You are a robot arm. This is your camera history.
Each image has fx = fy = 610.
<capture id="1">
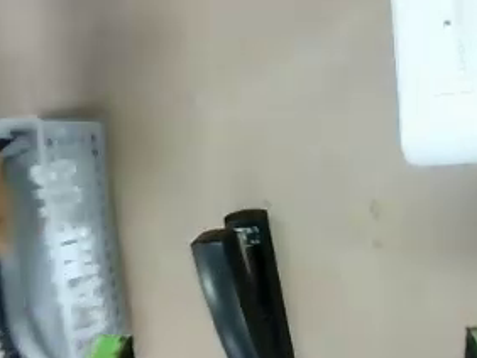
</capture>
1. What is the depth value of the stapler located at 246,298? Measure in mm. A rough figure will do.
Depth: 390 mm.
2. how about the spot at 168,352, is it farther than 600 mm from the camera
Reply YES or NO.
NO
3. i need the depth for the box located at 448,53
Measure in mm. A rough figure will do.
The box located at 448,53 sits about 269 mm away.
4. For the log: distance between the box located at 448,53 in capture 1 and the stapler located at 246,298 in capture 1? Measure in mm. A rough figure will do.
Straight line: 204 mm.
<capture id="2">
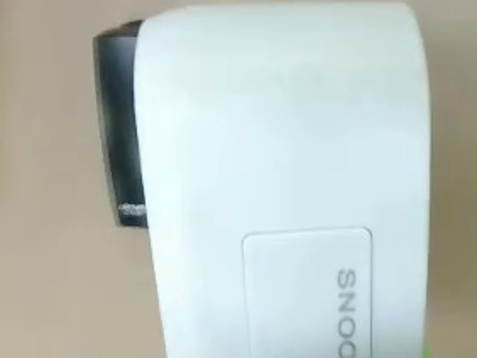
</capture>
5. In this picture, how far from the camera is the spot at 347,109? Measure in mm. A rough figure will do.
It's about 107 mm away.
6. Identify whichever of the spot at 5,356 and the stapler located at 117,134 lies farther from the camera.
The spot at 5,356, it's more distant.
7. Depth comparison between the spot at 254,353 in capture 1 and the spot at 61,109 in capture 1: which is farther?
Farther: the spot at 61,109 in capture 1
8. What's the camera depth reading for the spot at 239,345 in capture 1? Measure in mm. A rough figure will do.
Somewhere near 395 mm.
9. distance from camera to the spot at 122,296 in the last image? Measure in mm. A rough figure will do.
About 394 mm from the camera.
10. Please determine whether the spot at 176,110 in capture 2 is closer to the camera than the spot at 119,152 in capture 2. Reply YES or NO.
YES
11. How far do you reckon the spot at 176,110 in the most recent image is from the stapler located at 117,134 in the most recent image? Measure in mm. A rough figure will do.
Straight line: 220 mm.
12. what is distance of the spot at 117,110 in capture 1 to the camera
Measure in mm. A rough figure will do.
That's 480 mm.
